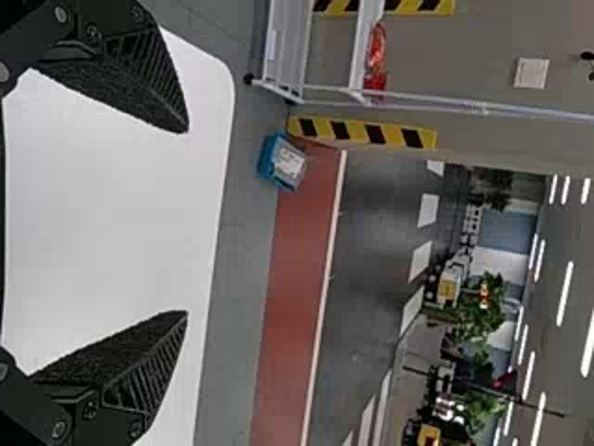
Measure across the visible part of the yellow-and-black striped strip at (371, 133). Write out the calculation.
Physical size ≈ 78.4 cm
Edges: (288, 125), (434, 139)
Size in pixels = √((434 − 288)² + (139 − 125)²) = 147 px
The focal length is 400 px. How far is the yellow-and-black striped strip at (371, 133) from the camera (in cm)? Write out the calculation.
Depth = focal length × physical size / size in pixels = 400 × 78.4 / 147 = 213.3 cm
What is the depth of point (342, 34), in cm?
202.9
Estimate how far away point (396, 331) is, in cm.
632.4
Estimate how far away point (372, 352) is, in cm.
504.1
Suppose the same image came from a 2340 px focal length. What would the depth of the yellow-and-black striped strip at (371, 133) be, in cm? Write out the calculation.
Depth = focal length × physical size / size in pixels = 2340 × 78.4 / 147 = 1248.0 cm
